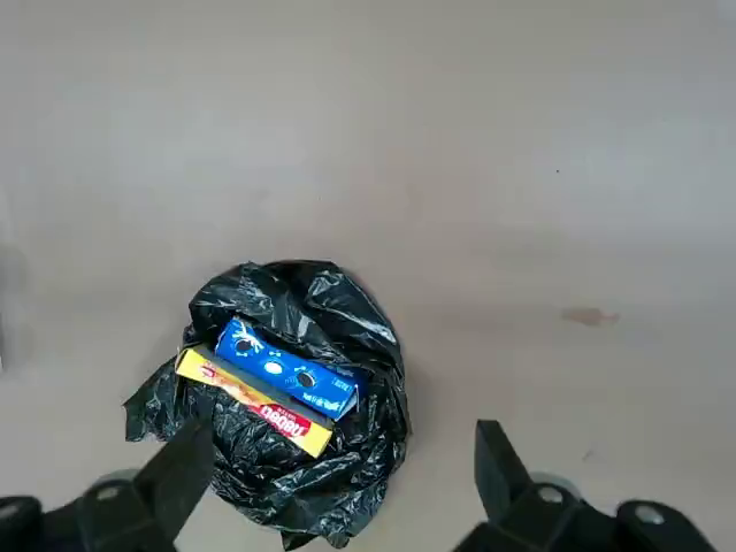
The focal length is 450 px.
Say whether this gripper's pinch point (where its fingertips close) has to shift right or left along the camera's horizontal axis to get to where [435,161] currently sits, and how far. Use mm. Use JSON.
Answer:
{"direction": "right", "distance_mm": 90}

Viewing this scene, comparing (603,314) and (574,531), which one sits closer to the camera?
(574,531)

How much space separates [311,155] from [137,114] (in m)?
0.225

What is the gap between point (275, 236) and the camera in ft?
1.902

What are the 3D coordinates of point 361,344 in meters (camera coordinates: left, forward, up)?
(0.010, 0.550, -0.076)

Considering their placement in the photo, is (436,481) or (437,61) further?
(436,481)

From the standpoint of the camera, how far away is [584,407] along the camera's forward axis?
61.0 cm

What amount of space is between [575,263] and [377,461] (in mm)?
365

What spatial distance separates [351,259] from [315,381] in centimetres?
16.1

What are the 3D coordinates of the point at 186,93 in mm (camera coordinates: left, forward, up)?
(227, 550, 234)

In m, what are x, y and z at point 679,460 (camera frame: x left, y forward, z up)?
(-0.433, 0.619, -0.250)

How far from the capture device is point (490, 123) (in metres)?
0.545

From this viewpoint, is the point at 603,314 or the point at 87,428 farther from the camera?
the point at 87,428

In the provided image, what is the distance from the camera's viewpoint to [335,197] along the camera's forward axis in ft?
1.863

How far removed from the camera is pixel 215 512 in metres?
0.663

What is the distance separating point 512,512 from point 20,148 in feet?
2.336

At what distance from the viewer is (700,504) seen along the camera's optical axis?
2.069 feet

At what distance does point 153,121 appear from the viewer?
0.558 meters

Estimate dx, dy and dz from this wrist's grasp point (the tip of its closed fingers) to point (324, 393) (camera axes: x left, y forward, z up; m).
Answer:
(0.048, 0.397, -0.088)

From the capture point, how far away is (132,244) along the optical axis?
589 mm

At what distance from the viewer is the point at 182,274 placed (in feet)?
1.951

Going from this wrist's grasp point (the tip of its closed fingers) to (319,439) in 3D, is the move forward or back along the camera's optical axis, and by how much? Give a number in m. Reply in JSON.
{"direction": "forward", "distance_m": 0.377}

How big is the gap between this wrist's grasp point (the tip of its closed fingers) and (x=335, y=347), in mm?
350

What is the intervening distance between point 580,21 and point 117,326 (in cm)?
70.6

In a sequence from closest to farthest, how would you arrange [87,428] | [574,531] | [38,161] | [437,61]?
1. [574,531]
2. [437,61]
3. [38,161]
4. [87,428]

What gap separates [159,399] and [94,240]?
0.763ft

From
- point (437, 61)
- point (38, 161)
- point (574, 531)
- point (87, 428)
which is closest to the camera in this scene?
point (574, 531)
